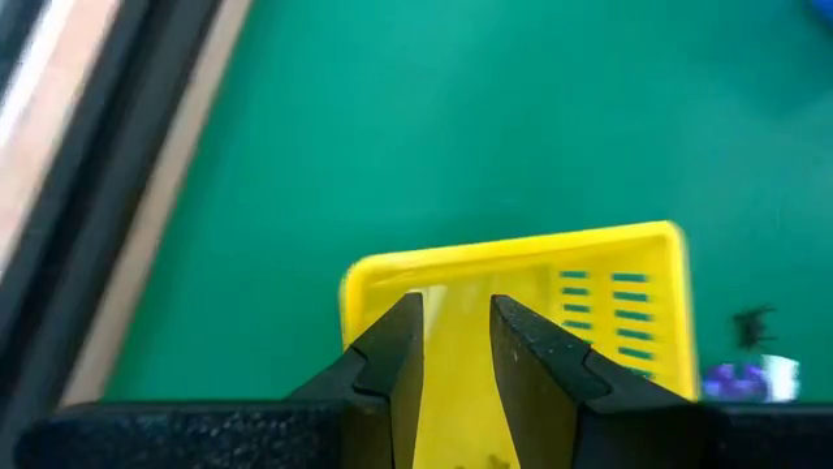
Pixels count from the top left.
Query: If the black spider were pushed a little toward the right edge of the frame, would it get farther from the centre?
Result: yes
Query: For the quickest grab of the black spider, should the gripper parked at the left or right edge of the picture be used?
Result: right
